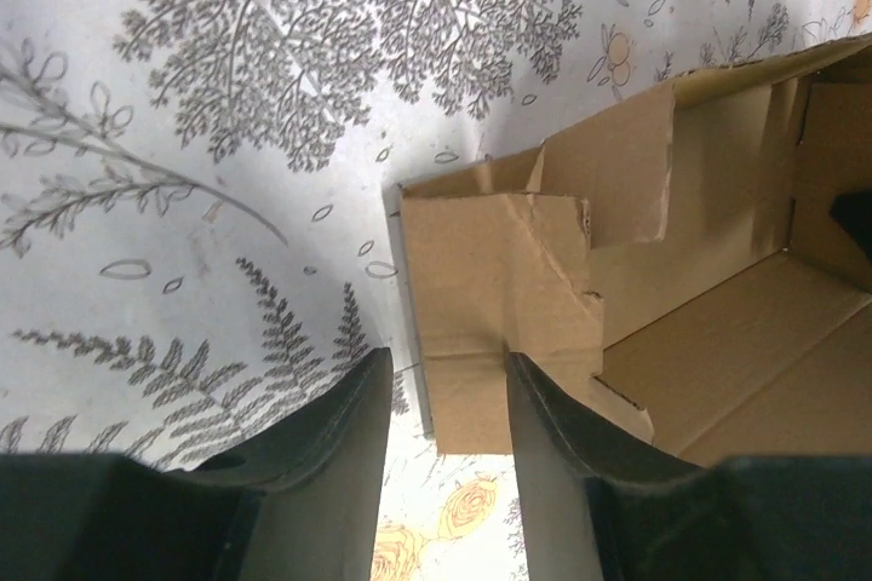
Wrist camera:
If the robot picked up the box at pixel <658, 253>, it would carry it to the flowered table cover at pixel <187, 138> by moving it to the left in the frame.
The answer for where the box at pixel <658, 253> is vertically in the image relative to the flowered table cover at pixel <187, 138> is down.
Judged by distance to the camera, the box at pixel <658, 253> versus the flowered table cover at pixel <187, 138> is farther.
